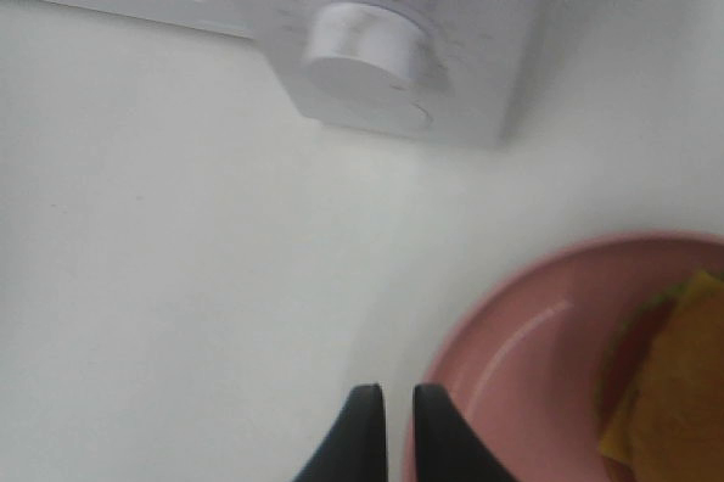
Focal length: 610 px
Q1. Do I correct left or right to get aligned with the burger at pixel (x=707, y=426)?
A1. right

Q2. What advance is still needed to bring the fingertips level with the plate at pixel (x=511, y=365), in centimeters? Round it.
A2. 14

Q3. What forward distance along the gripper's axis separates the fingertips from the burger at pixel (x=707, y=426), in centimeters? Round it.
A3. 6

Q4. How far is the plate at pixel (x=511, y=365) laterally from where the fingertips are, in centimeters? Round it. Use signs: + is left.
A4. -6

